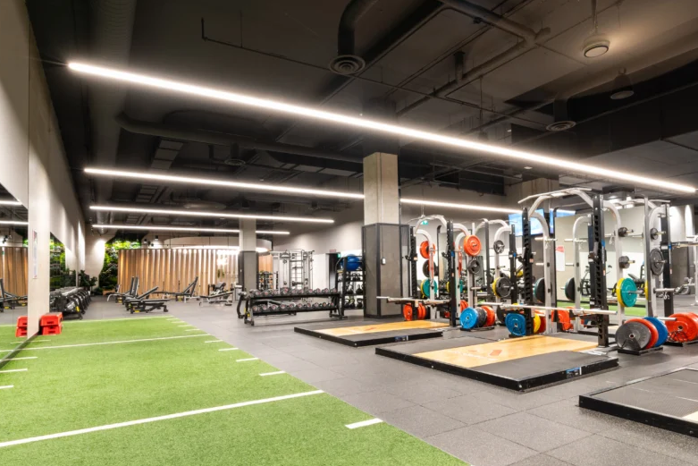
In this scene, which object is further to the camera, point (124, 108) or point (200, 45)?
point (124, 108)

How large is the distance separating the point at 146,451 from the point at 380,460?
145cm

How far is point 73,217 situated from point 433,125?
12784 millimetres

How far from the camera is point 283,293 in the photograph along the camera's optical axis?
9.70 m

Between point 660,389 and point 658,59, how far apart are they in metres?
6.39

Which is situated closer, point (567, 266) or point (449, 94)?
point (449, 94)

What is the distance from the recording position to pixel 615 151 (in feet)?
32.4

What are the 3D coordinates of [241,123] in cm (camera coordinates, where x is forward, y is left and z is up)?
(946, 240, 241)

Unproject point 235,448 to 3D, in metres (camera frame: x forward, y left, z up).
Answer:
(2.50, 0.71, -1.35)

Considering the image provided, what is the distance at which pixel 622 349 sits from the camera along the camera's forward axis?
17.3 ft

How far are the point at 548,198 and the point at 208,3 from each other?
526 cm

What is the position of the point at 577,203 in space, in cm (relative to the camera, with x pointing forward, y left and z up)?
(1554, -830, 102)

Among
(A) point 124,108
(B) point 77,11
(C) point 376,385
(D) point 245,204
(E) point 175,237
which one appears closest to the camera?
(C) point 376,385

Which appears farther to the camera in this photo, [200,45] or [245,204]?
[245,204]

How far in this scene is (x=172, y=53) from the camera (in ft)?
22.3

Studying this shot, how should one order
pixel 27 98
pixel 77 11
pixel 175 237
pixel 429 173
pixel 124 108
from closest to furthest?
1. pixel 77 11
2. pixel 27 98
3. pixel 124 108
4. pixel 429 173
5. pixel 175 237

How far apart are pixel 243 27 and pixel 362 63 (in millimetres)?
2150

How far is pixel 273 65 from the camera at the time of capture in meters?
7.39

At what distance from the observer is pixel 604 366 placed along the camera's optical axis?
4.43m

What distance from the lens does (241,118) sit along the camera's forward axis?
9.25 metres

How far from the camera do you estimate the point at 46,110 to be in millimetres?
8017

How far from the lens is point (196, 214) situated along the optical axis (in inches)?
588

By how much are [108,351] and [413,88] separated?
23.2 feet
